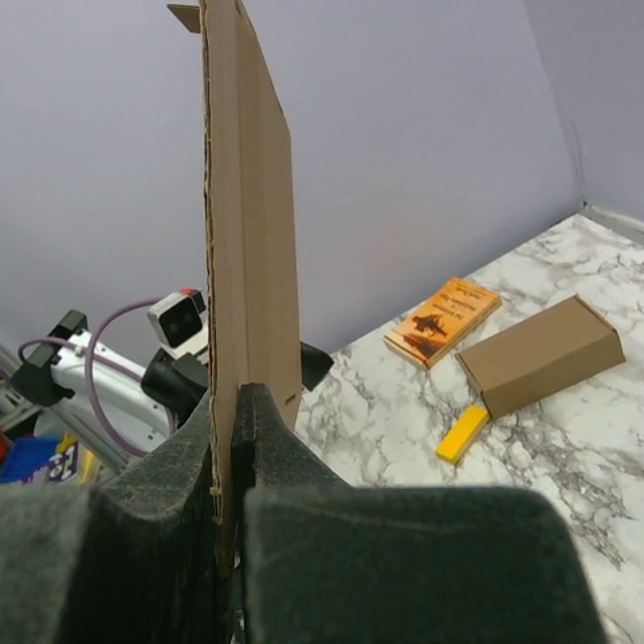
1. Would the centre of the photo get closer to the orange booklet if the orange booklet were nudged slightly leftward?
yes
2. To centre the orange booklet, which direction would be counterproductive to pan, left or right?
left
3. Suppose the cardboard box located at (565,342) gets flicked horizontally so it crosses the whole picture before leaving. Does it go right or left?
left
